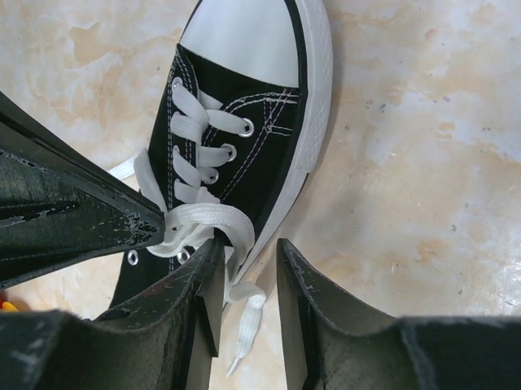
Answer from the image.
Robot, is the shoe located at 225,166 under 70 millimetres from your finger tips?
yep

